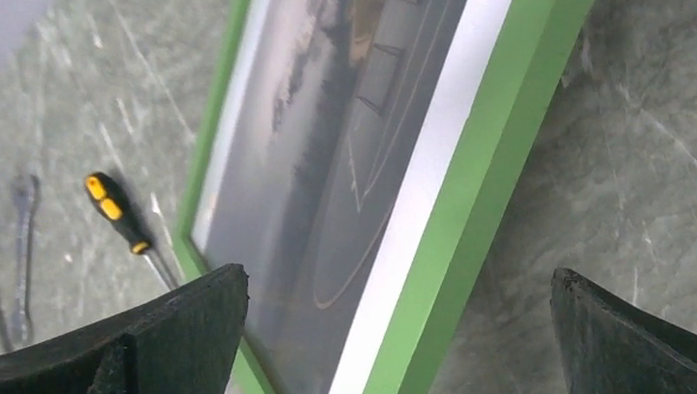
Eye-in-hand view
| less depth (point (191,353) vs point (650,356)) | point (650,356) |
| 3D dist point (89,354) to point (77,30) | 62.3 centimetres |
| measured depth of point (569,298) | 12.1 centimetres |
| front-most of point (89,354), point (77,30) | point (89,354) |
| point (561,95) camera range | 31.2 centimetres |
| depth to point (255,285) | 38.5 centimetres |
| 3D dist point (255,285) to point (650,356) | 33.1 centimetres |
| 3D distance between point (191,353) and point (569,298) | 8.9 centimetres |
